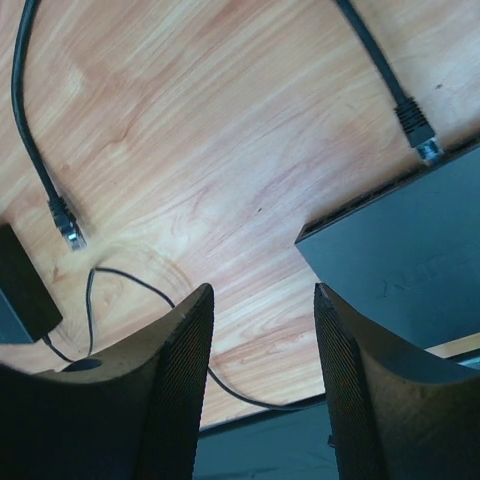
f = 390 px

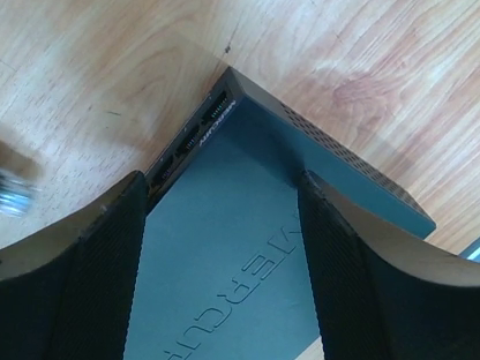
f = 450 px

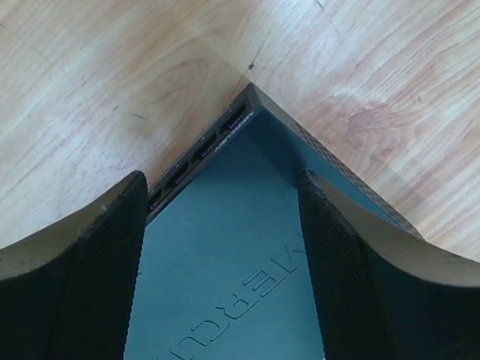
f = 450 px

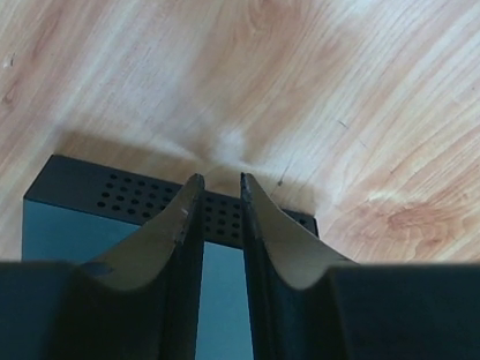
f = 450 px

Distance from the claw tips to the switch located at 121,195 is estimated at 1.4 in.
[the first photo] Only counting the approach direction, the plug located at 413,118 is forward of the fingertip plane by 3.4 in.
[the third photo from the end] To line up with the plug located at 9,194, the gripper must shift left.
